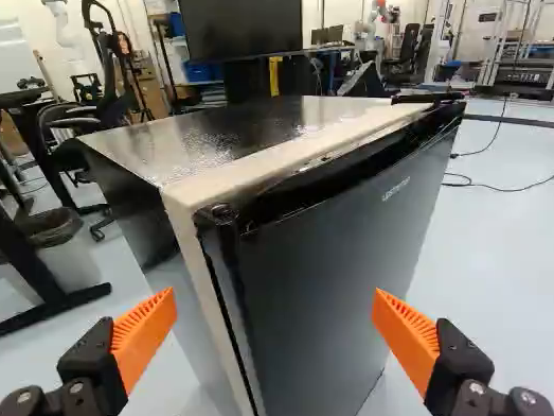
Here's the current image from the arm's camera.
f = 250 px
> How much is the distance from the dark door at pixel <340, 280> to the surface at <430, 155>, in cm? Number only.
22.5
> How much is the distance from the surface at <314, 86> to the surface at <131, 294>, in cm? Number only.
462.4
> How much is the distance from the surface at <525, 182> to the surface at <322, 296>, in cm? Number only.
254.5
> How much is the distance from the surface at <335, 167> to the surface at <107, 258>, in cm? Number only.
164.0
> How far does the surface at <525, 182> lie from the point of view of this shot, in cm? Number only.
195.8
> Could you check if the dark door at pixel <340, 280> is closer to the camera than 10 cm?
No
